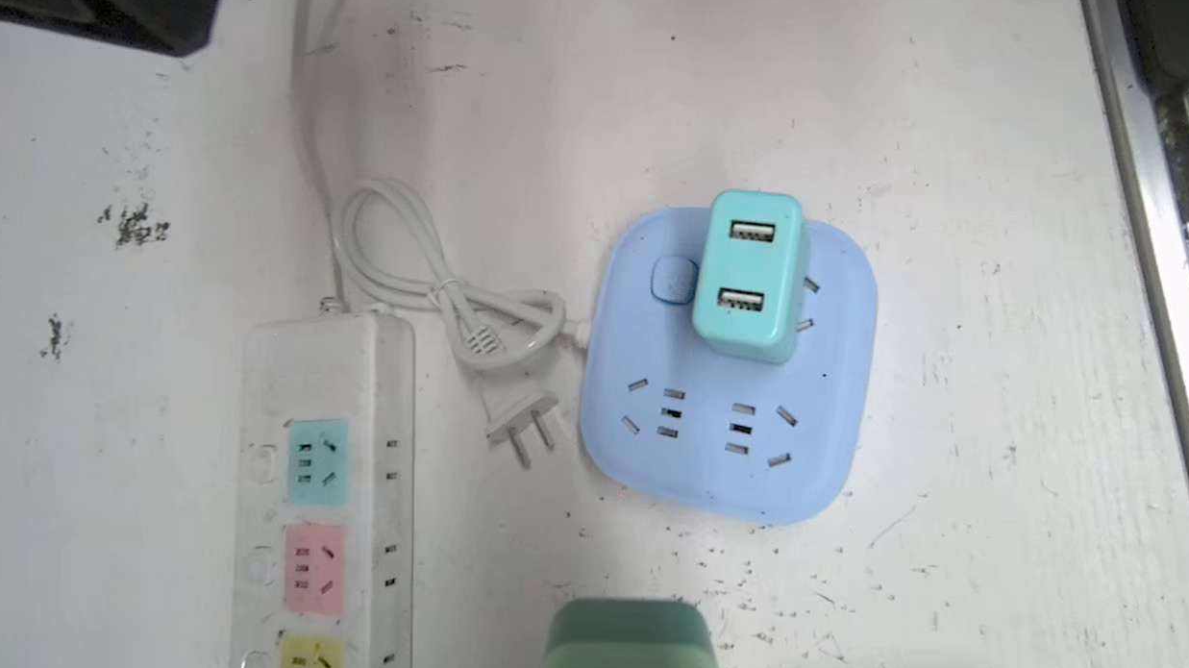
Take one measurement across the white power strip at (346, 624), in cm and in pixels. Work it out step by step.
Actual span ~ 8.2 cm
Edges: (232, 619), (409, 627)
Span in the image = sqrt((409 - 232)**2 + (627 - 619)**2) = 177 px
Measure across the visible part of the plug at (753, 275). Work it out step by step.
Actual span ~ 2.8 cm
Edges: (700, 268), (804, 282)
Span in the image = sqrt((804 - 700)**2 + (282 - 268)**2) = 105 px
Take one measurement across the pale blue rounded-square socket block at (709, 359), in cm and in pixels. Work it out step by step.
Actual span ~ 9.7 cm
Edges: (591, 341), (866, 385)
Span in the image = sqrt((866 - 591)**2 + (385 - 341)**2) = 278 px
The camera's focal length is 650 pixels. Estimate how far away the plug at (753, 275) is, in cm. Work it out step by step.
Depth = focal length * actual span / span in the image = 650 * 2.8 / 105 = 17.3 cm
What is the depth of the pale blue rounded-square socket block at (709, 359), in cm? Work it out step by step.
Depth = focal length * actual span / span in the image = 650 * 9.7 / 278 = 22.7 cm
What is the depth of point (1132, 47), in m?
0.21
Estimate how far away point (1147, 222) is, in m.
0.21
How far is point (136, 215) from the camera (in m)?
0.40
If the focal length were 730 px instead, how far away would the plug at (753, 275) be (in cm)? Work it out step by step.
Depth = focal length * actual span / span in the image = 730 * 2.8 / 105 = 19.5 cm
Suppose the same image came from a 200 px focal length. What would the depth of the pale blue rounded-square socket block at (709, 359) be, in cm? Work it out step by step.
Depth = focal length * actual span / span in the image = 200 * 9.7 / 278 = 7.0 cm
